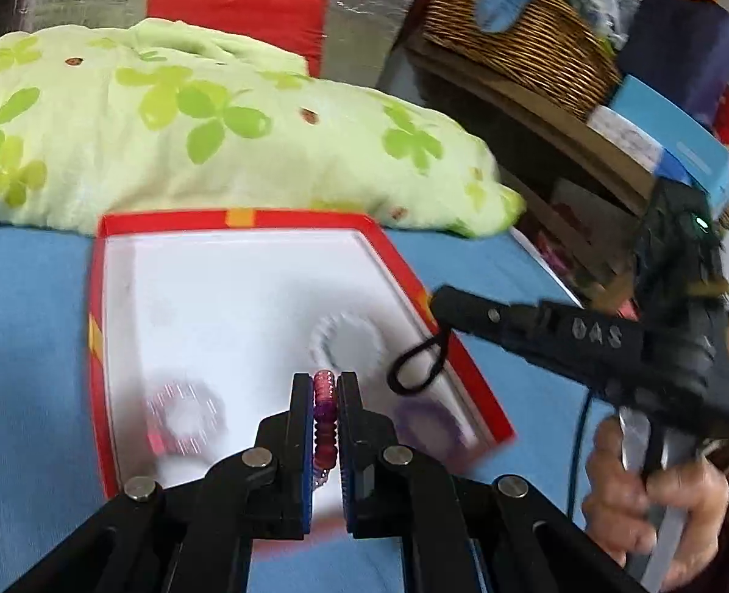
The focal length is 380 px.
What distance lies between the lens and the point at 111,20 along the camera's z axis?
20.28 inches

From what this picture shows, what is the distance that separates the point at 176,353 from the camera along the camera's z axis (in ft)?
0.732

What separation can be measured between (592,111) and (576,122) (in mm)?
209

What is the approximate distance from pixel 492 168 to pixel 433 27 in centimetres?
39.3

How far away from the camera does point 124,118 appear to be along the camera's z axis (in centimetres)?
23.5

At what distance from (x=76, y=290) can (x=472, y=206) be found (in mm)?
465

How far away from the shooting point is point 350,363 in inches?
10.83

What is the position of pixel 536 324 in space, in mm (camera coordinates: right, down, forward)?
(74, 12, 149)

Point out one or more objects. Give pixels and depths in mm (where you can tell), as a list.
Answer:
- green clover-print pillow [196,130]: 272 mm
- white floor [252,289]: 289 mm
- wicker basket [520,21]: 529 mm
- pink-purple bead bracelet [325,418]

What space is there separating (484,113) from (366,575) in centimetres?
113.4

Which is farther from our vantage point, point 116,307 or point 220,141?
point 220,141

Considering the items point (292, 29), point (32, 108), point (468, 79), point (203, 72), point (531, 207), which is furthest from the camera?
point (531, 207)

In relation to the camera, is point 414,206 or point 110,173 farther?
point 414,206

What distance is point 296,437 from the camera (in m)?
0.083

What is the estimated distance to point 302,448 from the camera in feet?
0.260

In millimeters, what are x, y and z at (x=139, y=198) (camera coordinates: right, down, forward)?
(-189, -84, 268)

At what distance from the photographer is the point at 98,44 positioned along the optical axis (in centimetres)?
26.3

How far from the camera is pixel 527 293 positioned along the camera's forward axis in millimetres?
495
